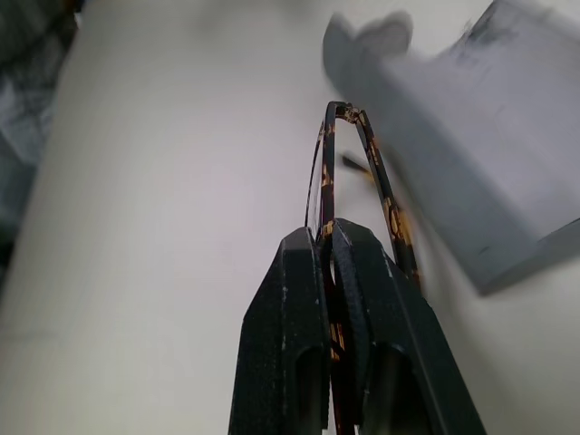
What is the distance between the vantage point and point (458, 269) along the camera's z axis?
0.480ft

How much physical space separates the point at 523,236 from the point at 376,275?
78 mm

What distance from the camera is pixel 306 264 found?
0.073 meters

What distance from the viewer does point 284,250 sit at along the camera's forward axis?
7.9 cm

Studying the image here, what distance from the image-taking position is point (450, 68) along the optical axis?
21.4 centimetres

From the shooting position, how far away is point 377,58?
154mm

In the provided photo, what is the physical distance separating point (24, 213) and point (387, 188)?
18.2 cm

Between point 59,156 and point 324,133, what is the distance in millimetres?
167

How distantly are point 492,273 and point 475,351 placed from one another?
29 mm

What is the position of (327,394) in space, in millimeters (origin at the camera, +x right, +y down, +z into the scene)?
(7, 31, 61)

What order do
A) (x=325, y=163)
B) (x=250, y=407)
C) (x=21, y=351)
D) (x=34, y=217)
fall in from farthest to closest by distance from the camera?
1. (x=34, y=217)
2. (x=21, y=351)
3. (x=325, y=163)
4. (x=250, y=407)

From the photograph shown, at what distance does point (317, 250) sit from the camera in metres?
0.079

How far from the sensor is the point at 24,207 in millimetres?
186

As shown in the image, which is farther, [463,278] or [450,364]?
[463,278]

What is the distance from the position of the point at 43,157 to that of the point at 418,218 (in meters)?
0.212

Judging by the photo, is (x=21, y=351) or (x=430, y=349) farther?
(x=21, y=351)

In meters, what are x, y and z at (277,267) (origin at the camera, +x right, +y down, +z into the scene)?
(-0.002, 0.011, 0.075)

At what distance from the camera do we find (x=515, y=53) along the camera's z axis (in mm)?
187

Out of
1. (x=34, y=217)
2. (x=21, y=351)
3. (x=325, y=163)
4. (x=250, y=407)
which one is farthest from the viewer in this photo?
(x=34, y=217)

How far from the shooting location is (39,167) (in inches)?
8.03

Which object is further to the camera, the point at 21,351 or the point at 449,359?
the point at 21,351

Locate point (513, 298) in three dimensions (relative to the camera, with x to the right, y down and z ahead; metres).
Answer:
(0.088, 0.032, 0.138)

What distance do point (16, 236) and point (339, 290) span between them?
0.177 meters
